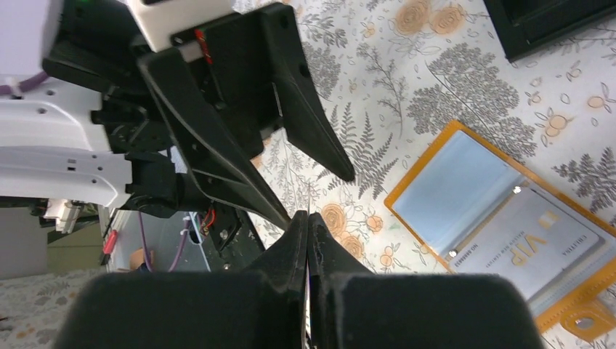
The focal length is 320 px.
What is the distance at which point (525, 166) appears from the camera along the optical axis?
244 mm

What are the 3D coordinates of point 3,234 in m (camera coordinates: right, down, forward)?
(-1.886, 0.345, 1.908)

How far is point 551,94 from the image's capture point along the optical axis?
23.8cm

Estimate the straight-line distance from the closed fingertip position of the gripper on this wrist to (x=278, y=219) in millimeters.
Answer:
45

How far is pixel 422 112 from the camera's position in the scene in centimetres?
30.8

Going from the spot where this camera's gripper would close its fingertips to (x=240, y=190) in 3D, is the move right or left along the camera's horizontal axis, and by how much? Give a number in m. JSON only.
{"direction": "left", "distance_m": 0.045}

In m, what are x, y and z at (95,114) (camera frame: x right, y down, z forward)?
(-0.185, -0.054, 0.267)

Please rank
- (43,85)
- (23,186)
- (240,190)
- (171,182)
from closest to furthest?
(240,190), (43,85), (23,186), (171,182)

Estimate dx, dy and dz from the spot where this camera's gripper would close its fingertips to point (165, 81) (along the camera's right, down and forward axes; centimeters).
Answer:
(-7.7, -7.0, 1.8)

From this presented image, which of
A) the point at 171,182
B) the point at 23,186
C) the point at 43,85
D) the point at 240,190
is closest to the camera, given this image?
the point at 240,190

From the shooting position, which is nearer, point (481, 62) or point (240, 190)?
point (240, 190)

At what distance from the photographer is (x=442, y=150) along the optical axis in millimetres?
280

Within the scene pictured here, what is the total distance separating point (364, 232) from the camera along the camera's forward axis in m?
0.34

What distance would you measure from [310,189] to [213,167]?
0.20 metres

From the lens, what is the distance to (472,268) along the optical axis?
0.819ft

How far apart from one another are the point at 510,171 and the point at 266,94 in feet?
0.65

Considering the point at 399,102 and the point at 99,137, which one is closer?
the point at 99,137

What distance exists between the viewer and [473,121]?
0.28 meters

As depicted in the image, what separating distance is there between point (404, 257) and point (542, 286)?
0.11 m

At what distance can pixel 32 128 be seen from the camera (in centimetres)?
26.3

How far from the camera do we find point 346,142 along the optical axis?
1.204 ft

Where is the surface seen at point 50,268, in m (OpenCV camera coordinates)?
(-1.685, 0.585, 2.008)

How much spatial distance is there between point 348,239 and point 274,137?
194 mm

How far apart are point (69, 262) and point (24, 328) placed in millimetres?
488

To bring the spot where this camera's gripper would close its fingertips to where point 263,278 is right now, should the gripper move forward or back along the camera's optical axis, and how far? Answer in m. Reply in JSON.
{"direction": "back", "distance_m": 0.113}

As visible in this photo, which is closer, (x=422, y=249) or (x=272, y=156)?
(x=422, y=249)

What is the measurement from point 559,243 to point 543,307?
4.7 centimetres
